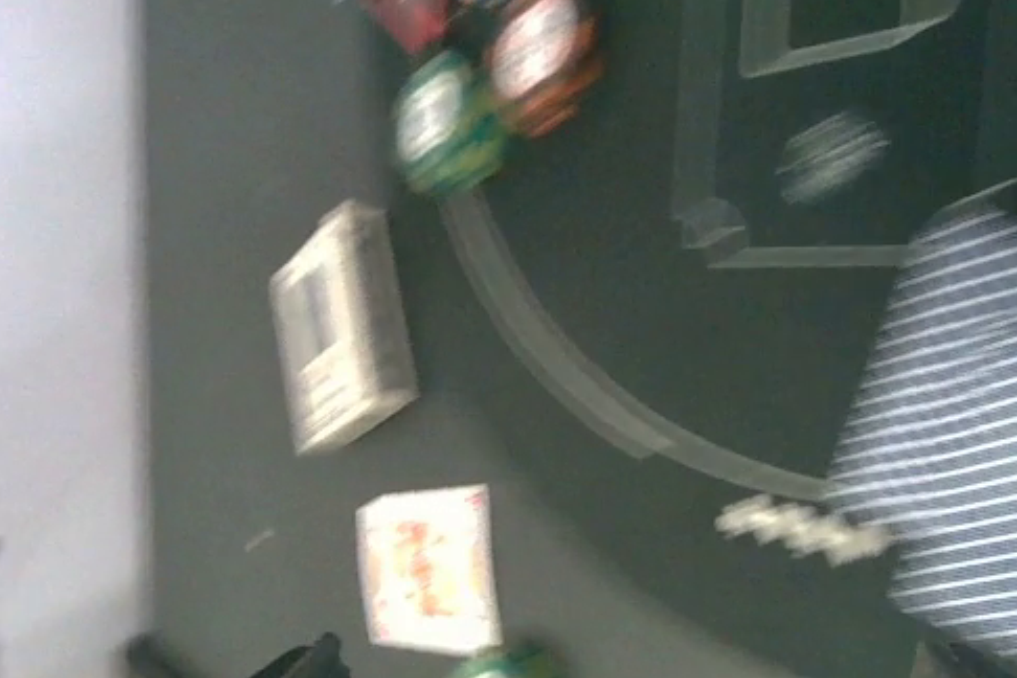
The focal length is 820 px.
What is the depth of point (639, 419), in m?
0.249
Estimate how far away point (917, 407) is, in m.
0.181
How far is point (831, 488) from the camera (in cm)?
20.2
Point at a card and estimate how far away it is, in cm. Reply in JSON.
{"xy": [427, 570], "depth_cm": 34.2}
